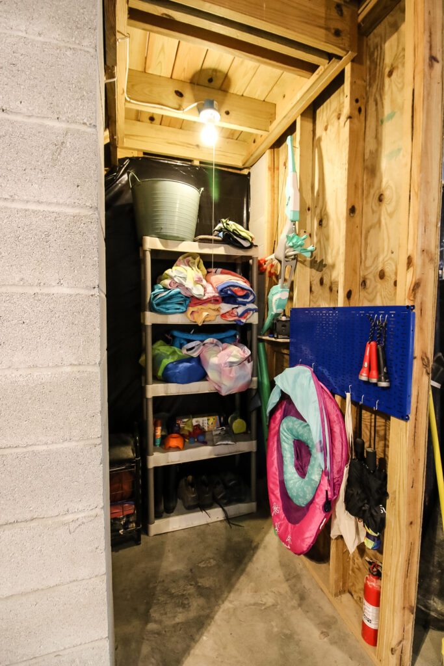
Based on the photo, the length of the red fire extinguisher at (x=371, y=605) is estimated at 34cm.
Taking the black folded umbrella at (x=367, y=484) and the teal inflatable ring at (x=290, y=472) at their real sizes, the bigger is the black folded umbrella.
The nearer to the camera, of the black folded umbrella at (x=367, y=484) and the teal inflatable ring at (x=290, y=472), is the black folded umbrella.
From the viewpoint of this photo, the red fire extinguisher at (x=371, y=605) is 153cm away.
